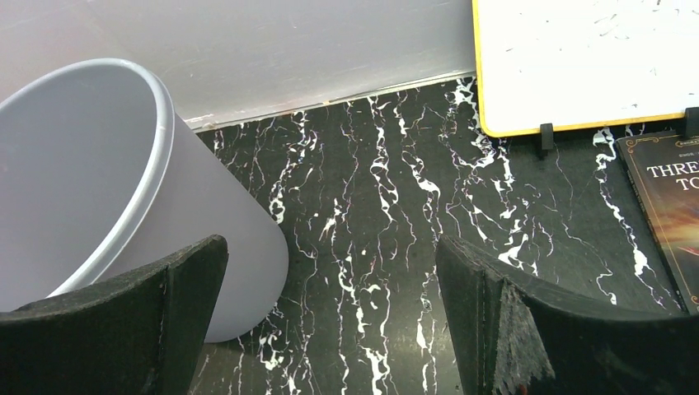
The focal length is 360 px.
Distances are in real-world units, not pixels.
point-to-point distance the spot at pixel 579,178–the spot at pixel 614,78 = 4.7 inches
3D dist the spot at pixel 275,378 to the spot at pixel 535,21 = 20.5 inches
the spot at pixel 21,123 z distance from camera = 13.2 inches
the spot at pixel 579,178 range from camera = 16.7 inches
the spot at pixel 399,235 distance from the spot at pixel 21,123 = 16.1 inches
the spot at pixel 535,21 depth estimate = 16.5 inches
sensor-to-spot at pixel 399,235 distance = 17.9 inches
